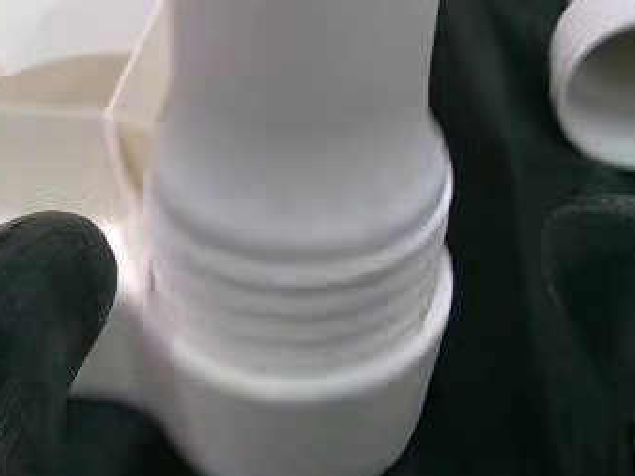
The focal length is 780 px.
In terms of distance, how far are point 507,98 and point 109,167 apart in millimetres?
119

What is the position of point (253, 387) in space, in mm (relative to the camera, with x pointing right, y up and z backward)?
(-10, -22, -116)

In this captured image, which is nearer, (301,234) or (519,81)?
(301,234)

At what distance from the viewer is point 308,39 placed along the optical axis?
0.090 metres

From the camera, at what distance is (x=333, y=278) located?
0.110 m

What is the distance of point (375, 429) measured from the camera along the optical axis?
12.5 cm

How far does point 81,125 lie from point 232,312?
0.186 feet

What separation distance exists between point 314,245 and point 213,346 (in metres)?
0.024

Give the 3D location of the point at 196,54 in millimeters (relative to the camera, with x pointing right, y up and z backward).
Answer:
(-16, 24, -97)

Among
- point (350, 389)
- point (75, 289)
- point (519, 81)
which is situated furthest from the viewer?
point (519, 81)

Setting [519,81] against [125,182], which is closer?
[125,182]

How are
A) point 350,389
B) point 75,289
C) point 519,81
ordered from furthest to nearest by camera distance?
1. point 519,81
2. point 350,389
3. point 75,289

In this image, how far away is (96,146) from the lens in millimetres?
148

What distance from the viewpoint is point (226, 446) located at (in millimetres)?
124

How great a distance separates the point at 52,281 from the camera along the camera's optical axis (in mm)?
80

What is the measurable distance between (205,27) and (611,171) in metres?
0.136

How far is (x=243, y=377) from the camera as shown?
0.116 meters

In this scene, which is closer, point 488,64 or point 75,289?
point 75,289

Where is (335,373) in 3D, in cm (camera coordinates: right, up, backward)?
(0.2, -2.0, -11.7)

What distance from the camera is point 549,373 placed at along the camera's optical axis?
0.142 meters

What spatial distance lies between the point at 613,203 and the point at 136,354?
0.257 feet

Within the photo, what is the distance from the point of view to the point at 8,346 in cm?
6.8
